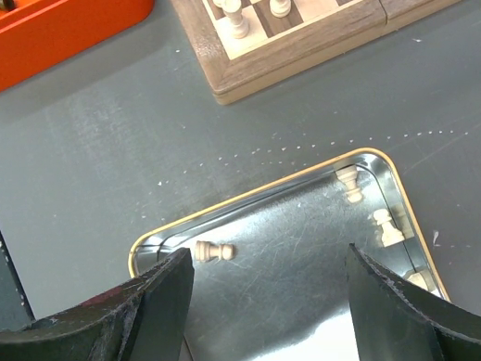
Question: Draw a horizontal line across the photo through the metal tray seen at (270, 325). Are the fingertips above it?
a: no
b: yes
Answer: b

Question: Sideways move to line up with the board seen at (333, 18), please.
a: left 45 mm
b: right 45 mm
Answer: b

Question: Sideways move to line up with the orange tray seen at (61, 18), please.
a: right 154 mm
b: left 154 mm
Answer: b

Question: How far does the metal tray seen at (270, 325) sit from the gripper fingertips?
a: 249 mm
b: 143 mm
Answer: b

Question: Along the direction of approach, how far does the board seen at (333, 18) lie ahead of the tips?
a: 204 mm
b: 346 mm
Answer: a

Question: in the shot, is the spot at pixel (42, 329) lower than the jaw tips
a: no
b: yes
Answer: b

